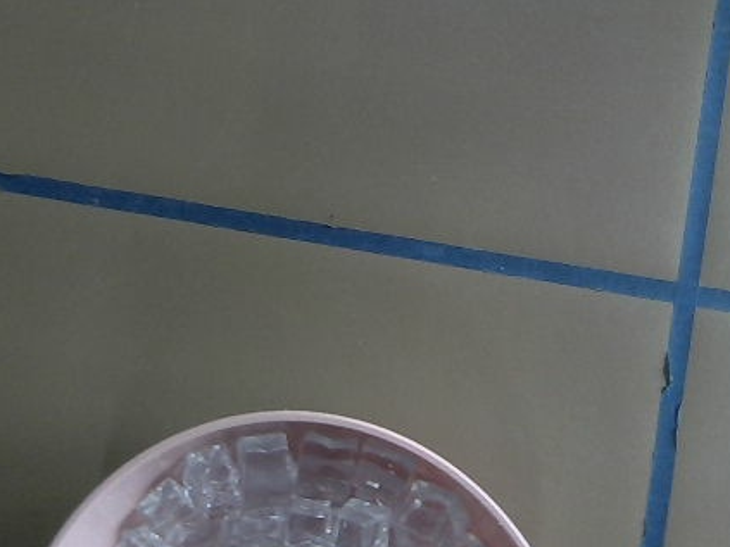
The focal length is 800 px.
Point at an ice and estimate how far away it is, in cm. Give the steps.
Location: (268, 471)
Endpoints: (241, 473), (294, 466)
Size in the image = sqrt((294 - 241)^2 + (473 - 466)^2) = 53 px
Physical size ≈ 2.2 cm
Depth = focal length * physical size / size in the image = 800 * 2.2 / 53 = 33.2 cm
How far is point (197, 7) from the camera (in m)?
0.404
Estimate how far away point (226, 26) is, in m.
0.403
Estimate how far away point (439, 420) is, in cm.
38.2
